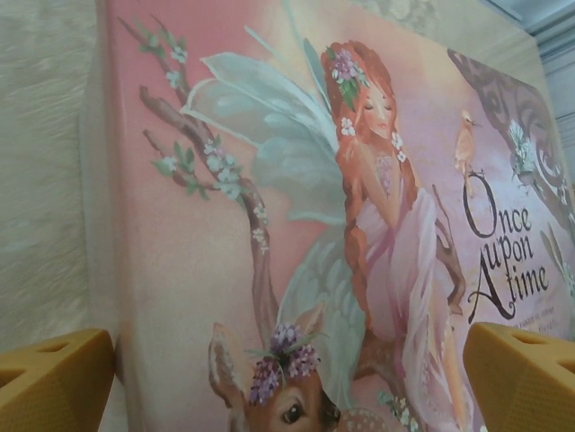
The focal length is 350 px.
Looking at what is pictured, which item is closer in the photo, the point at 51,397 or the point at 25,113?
the point at 51,397

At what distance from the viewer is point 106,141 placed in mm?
86

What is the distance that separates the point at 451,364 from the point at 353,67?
0.12 m

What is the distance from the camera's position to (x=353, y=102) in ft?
0.42

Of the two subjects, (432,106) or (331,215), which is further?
(432,106)

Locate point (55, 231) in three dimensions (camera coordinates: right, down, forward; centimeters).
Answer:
(-8.4, 0.6, 12.8)

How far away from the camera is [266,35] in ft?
0.37

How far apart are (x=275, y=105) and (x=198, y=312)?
65mm

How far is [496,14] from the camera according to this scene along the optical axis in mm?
415

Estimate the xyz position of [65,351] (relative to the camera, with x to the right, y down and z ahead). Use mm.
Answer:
(-49, 30, 78)

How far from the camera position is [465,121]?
0.568ft

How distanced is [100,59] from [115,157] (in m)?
0.03

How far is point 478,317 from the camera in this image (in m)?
0.14

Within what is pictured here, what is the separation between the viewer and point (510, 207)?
0.600 ft

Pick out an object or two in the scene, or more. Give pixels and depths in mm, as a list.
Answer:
- painted fairy (377, 180): 126 mm

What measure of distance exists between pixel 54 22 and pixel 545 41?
629 millimetres

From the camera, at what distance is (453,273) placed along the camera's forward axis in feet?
0.46

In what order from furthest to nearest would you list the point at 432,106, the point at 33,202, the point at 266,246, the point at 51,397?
the point at 432,106 > the point at 33,202 > the point at 266,246 > the point at 51,397
